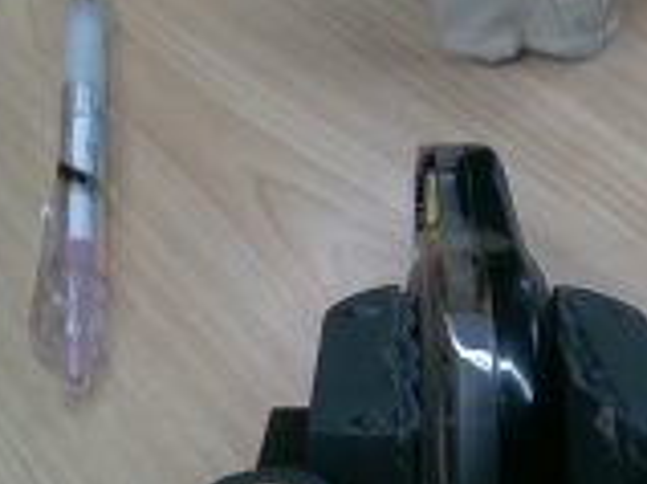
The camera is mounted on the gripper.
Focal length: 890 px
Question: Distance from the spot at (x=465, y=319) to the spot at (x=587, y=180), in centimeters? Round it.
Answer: 12

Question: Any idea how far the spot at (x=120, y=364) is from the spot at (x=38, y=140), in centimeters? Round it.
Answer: 8

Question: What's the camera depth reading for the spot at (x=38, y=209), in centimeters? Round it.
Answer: 23

